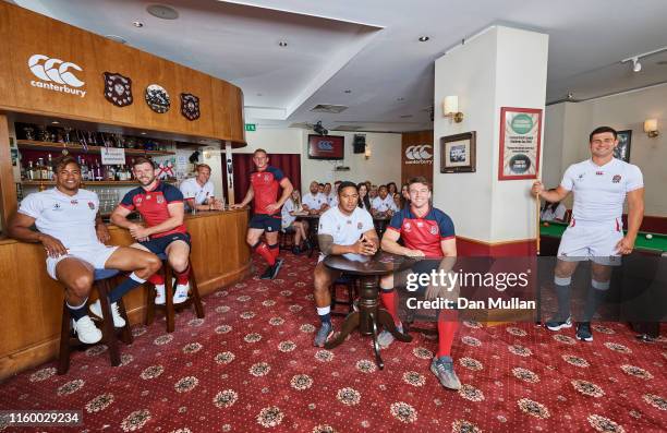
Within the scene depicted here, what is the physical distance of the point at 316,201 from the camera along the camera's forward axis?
22.8 feet

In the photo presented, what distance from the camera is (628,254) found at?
2.68 metres

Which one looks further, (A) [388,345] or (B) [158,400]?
(A) [388,345]

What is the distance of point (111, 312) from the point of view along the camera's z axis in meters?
2.45

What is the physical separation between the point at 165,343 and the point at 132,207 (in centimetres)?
134

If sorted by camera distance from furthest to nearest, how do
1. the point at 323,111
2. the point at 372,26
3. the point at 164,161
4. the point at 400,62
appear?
the point at 323,111
the point at 164,161
the point at 400,62
the point at 372,26

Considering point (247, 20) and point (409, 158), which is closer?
point (247, 20)

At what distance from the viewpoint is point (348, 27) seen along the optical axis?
342 cm

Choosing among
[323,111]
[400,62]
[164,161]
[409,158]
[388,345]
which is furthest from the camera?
[409,158]

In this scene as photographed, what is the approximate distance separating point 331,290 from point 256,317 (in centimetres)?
97

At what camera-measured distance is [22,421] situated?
185 cm

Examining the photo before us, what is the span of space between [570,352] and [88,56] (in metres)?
4.98

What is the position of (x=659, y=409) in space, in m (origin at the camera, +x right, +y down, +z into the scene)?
(1.96, 1.16, 1.85)

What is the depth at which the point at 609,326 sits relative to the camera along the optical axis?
2.88 meters

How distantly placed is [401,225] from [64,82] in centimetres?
324

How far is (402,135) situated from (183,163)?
277 inches

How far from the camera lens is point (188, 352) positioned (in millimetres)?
2568

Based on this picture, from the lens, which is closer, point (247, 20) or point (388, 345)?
point (388, 345)

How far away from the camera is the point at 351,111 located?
6.87 meters

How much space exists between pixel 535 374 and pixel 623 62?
14.4ft

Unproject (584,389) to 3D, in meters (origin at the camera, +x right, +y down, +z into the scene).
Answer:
(1.66, 1.14, 2.04)

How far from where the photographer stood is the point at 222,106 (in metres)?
4.46

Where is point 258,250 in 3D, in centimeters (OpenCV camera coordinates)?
(-108, 49, 445)
